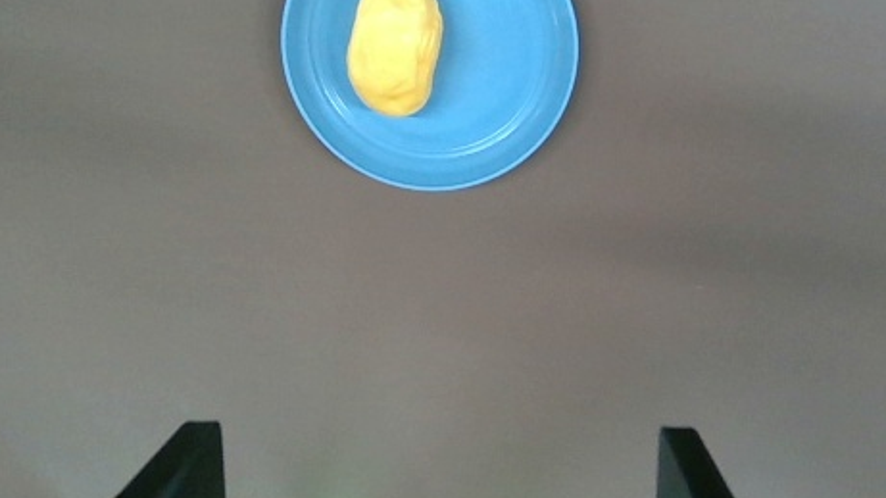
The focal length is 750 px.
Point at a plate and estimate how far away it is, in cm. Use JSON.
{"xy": [506, 68], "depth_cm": 51.7}
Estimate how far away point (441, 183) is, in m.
0.535
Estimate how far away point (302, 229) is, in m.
0.567
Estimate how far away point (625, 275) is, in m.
0.578
